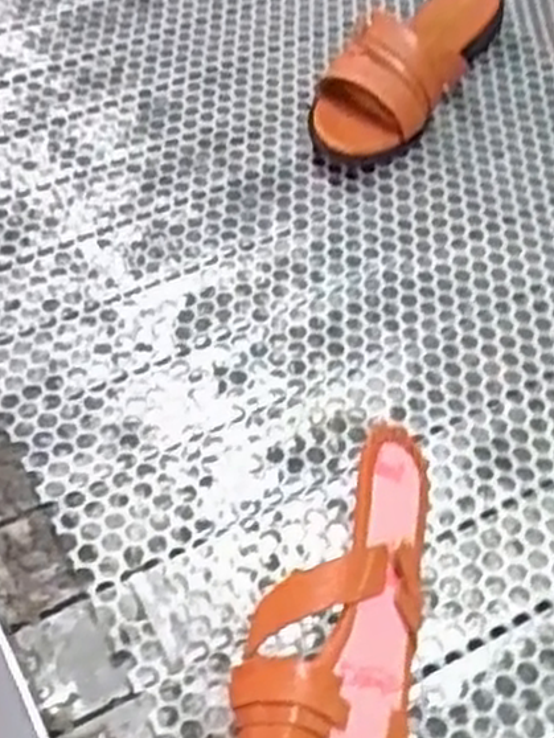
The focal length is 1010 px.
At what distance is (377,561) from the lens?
0.513 meters

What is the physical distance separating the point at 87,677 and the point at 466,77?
569 millimetres

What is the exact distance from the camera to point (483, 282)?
2.353 feet

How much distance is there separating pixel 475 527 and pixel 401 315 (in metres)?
0.168

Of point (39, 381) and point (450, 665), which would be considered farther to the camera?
point (39, 381)

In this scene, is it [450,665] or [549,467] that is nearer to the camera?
[450,665]

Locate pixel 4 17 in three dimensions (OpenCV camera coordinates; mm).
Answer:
(-239, -308, 904)

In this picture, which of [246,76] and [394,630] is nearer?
[394,630]

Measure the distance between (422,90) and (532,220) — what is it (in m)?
0.144

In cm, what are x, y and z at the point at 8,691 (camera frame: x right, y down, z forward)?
(-13.8, 16.6, 51.4)

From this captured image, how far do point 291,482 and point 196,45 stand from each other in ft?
1.443

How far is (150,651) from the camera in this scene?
55.8 cm

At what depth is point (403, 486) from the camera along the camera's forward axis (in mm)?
543

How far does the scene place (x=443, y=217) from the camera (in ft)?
2.477

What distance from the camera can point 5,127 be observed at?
2.687ft

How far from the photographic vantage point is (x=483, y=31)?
85.3cm

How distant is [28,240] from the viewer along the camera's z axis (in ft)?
2.439

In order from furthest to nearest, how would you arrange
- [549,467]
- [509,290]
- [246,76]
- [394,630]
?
1. [246,76]
2. [509,290]
3. [549,467]
4. [394,630]

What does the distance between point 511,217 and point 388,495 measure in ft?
0.999

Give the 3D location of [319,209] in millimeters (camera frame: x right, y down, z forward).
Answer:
(32, -119, 761)

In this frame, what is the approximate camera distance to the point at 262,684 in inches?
18.26

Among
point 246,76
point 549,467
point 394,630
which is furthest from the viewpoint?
point 246,76

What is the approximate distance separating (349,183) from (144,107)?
0.619 feet
